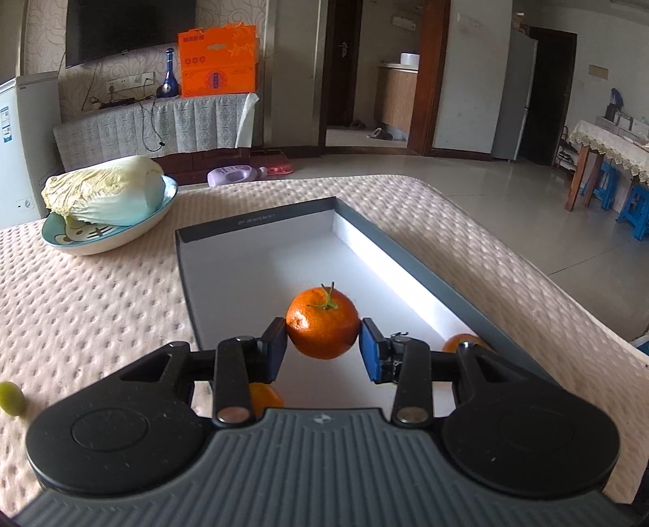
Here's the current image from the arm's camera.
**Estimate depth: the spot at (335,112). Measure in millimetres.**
around 3140 millimetres

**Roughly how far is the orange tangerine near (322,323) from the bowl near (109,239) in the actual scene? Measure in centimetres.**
around 25.8 centimetres

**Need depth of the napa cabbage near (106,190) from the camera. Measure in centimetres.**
around 27.7 centimetres

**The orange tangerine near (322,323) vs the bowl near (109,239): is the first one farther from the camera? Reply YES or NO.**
NO

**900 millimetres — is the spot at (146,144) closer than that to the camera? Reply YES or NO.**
NO

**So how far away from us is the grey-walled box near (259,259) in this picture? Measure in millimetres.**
around 286 millimetres

